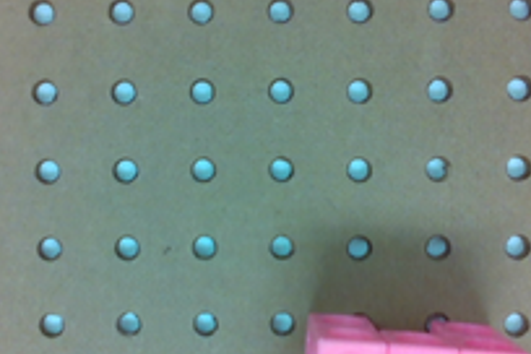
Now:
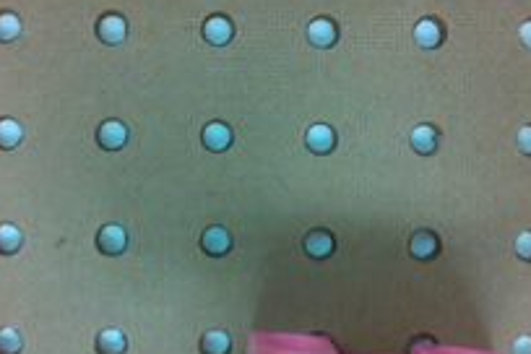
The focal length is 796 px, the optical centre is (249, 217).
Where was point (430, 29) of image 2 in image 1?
[440, 87]
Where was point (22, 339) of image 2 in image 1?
[140, 321]
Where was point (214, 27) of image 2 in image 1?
[278, 88]
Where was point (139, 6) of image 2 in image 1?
[222, 75]
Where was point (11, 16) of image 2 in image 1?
[128, 84]
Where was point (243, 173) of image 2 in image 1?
[301, 196]
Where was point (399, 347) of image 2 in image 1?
[420, 323]
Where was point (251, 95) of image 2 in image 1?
[306, 138]
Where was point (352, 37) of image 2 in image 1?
[381, 95]
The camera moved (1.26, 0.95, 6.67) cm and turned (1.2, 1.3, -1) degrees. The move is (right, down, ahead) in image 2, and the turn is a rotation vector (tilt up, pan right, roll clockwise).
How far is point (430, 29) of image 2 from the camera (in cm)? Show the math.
In image 1: (440, 87)
Lens distortion: small
With the camera's turn undone = (440, 87) rotated by (-1.2, -1.3, 1) degrees = (423, 108)
Disparity in y = 108 - 29 = 79 px
Pixels from centre = 108 - 217 = -109 px
Depth = (focal length * move down - pixels from centre * move ahead) / disparity = (796 * 0.95 - (-109) * 6.67) / 79 = (756.2 - (-727.03)) / 79 = 1483.23 / 79 = 18.8 cm
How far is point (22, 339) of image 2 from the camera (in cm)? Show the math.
In image 1: (140, 321)
Lens distortion: small
With the camera's turn undone = (140, 321) rotated by (-1.2, -1.3, 1) degrees = (119, 336)
Disparity in x = 119 - 22 = 97 px
Pixels from centre = 119 - 249 = -130 px
Depth = (focal length * move right - pixels from centre * move ahead) / disparity = (796 * 1.26 - (-130) * 6.67) / 97 = (1002.96 - (-867.1)) / 97 = 1870.06 / 97 = 19.3 cm
